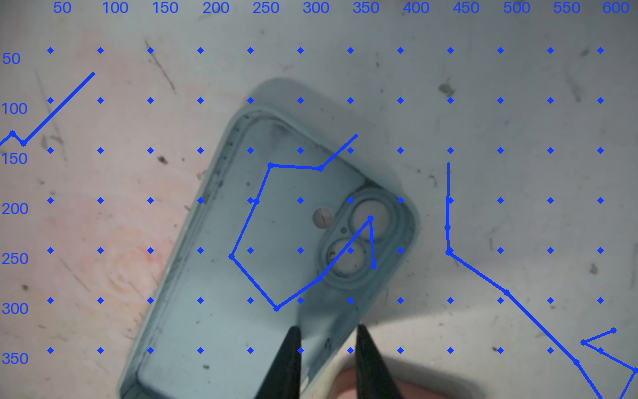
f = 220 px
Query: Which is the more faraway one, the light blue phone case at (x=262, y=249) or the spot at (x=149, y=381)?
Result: spot at (x=149, y=381)
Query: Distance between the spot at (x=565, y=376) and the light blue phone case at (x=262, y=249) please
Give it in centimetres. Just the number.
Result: 15.1
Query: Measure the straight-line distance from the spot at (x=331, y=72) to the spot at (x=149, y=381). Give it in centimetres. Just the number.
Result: 16.5
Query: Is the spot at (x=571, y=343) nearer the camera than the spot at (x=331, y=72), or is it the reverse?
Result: spot at (x=331, y=72)
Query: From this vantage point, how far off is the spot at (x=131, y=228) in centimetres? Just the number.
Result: 9.8
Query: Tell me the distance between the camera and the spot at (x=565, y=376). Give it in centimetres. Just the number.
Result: 10.5
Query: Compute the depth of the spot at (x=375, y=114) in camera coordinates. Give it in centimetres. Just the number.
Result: 8.1
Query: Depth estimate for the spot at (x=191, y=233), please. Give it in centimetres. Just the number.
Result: 9.7
